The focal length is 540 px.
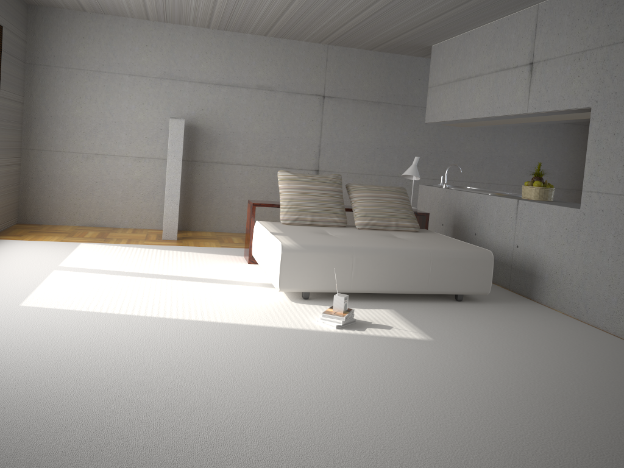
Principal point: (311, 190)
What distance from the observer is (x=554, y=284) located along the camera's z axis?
17.4 ft

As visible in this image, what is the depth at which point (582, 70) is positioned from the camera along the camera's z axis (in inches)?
201

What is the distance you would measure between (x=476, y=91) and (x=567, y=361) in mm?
3992

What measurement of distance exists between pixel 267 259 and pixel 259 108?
3922mm

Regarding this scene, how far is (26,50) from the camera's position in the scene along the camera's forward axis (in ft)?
25.2

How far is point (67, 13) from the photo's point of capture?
7780mm

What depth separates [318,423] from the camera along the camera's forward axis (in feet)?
8.64

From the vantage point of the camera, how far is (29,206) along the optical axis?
786 centimetres

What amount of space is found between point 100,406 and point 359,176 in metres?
6.82

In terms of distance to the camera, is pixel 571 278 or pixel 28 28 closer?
pixel 571 278

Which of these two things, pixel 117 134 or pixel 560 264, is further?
pixel 117 134

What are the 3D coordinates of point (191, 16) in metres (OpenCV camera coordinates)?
(-1.71, -2.46, 7.59)

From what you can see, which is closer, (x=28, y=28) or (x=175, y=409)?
(x=175, y=409)

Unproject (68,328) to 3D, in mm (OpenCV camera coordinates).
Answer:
(-1661, 937, 3676)

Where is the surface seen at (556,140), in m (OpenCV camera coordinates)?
(4.50, -0.93, 9.94)

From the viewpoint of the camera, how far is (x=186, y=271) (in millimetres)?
5646

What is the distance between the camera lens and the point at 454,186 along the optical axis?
8361 millimetres

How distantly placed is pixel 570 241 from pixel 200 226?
539 cm

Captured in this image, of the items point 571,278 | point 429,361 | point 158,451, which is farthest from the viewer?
point 571,278

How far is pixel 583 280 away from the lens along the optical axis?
4.94 m

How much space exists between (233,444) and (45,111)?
6856mm

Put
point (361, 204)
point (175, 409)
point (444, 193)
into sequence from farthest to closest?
point (444, 193) → point (361, 204) → point (175, 409)

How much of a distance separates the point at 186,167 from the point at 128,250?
7.02 feet
